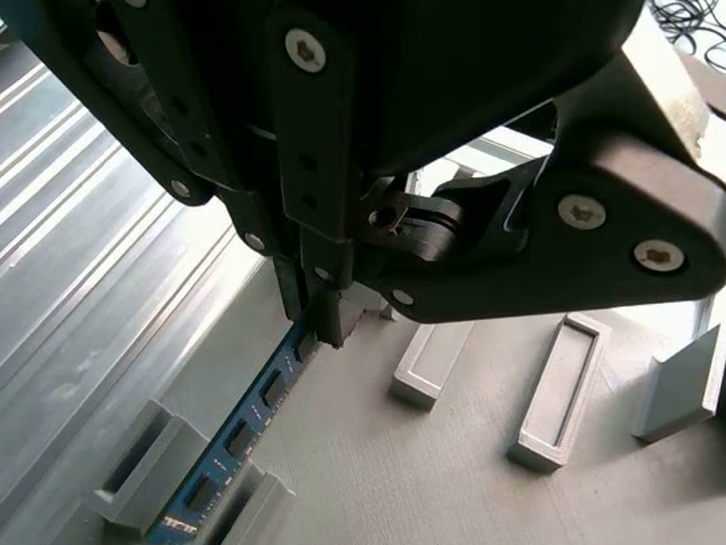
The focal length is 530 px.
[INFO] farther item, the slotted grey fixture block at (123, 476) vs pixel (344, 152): The slotted grey fixture block at (123, 476)
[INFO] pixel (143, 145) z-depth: 11.2 cm
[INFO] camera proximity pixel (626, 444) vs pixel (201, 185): Pixel (201, 185)
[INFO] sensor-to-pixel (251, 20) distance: 7.4 cm
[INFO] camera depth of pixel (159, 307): 22.1 cm
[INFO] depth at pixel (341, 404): 19.6 cm
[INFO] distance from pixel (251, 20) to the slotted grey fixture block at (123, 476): 14.5 cm
